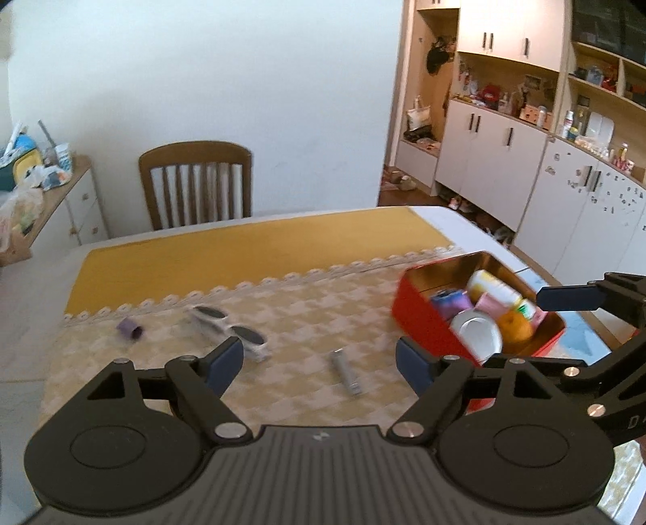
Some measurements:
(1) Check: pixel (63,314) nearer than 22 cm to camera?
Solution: no
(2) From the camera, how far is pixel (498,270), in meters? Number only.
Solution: 0.398
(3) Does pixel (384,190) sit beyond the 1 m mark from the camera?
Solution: yes
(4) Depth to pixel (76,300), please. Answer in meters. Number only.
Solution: 0.341
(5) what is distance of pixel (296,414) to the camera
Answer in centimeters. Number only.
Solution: 26.4
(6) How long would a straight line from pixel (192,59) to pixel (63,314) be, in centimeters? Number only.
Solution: 93.0
